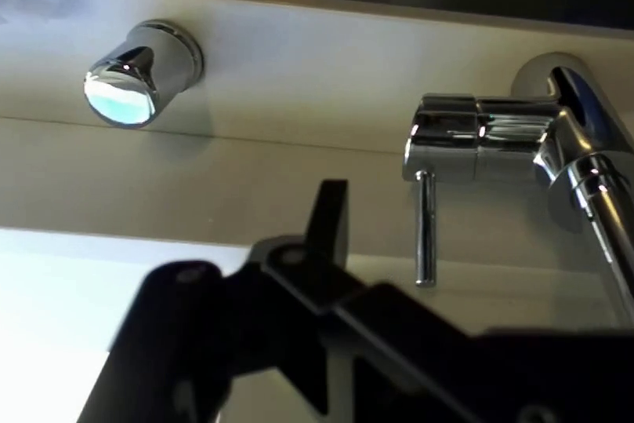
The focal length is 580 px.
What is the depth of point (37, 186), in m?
0.331
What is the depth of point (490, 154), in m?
0.300
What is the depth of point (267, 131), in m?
0.383
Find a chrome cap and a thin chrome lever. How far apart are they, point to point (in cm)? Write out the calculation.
Chrome cap: at (146, 74), depth ~ 30.7 cm
Thin chrome lever: at (425, 230), depth ~ 28.4 cm
Offset across the image ~ 16.8 cm
Depth offset = 30.7 - 28.4 = 2.3 cm
Straight-line distance = sqrt(offset across the image**2 + depth offset**2) = sqrt(16.8**2 + 2.3**2) = 17.0 cm
